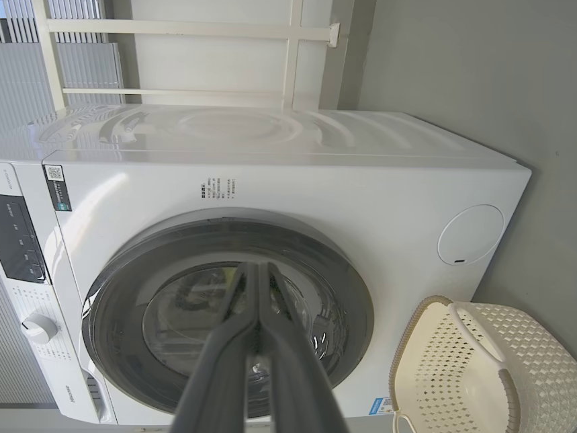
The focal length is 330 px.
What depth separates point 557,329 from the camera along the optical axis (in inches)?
18.41

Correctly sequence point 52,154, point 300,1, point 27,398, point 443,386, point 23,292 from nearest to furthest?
point 52,154
point 23,292
point 443,386
point 300,1
point 27,398

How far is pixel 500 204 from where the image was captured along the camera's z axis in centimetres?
49.6

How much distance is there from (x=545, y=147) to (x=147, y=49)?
3.460ft

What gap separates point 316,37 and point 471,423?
1029 mm

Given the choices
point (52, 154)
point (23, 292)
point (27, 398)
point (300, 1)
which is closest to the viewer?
point (52, 154)

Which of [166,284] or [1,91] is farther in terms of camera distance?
[1,91]

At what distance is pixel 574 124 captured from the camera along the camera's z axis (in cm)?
44.4

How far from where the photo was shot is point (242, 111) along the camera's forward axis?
2.201ft

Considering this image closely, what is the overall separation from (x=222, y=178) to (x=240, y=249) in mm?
93

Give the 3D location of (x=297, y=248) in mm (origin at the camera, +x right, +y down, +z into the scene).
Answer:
(11, 41, 427)

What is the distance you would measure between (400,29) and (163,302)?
0.856 metres

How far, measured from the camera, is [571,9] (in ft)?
1.437

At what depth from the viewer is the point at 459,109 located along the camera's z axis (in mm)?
653

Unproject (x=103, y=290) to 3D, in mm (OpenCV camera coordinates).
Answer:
(-249, 101, 417)

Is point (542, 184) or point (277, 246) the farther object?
point (542, 184)

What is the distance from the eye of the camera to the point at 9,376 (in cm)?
151.0

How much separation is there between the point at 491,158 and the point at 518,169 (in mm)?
40

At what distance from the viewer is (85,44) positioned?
0.978m

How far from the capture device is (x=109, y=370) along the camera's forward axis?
0.503 meters

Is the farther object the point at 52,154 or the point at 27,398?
the point at 27,398

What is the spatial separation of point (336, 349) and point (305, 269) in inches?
7.48

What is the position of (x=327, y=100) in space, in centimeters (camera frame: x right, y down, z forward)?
(12.5, -37.4, 108.3)
